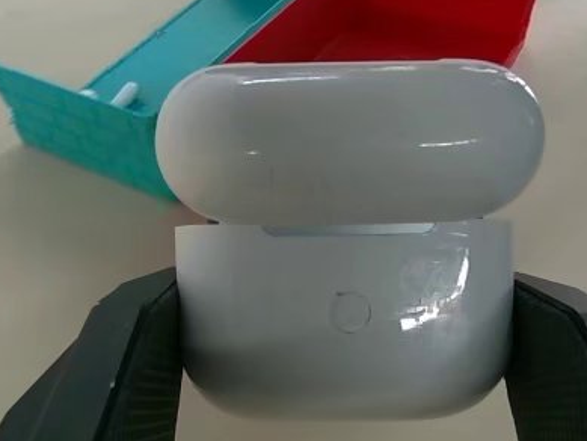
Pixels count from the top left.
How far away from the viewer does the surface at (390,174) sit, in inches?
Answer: Approximately 3.1in.
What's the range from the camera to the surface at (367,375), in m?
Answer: Approximately 0.083m.
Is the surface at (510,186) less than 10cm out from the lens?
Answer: Yes.
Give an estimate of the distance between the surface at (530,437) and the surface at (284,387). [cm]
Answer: Approximately 3.5cm.
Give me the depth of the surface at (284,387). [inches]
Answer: Approximately 3.3in.
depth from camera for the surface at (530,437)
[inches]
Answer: Approximately 3.2in.
